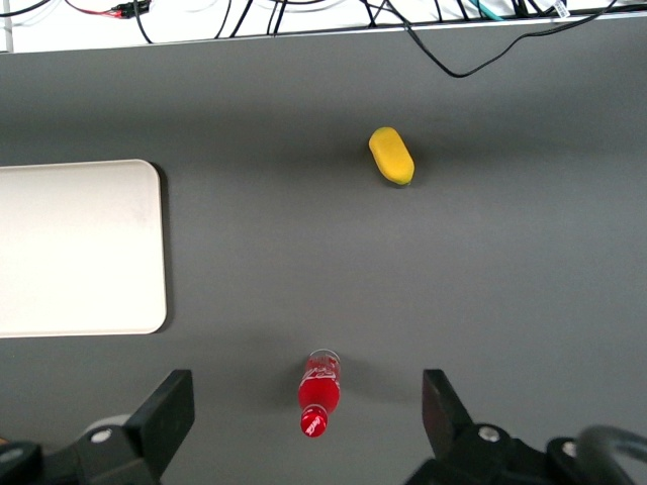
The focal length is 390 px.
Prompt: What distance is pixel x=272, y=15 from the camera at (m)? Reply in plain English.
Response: The camera sees pixel x=272, y=15 at a depth of 0.594 m.

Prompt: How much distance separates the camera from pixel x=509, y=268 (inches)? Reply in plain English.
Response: Pixel x=509, y=268 is at a depth of 22.9 in.

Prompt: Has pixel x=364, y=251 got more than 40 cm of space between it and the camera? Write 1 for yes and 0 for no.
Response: 1

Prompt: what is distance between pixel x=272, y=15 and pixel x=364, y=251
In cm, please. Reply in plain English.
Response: Measured in 3D, the distance from pixel x=272, y=15 to pixel x=364, y=251 is 38.9 cm.

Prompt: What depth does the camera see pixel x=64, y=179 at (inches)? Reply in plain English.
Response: Measured from the camera, pixel x=64, y=179 is 23.8 in away.

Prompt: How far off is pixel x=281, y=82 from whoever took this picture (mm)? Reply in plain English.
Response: The camera sees pixel x=281, y=82 at a depth of 590 mm.

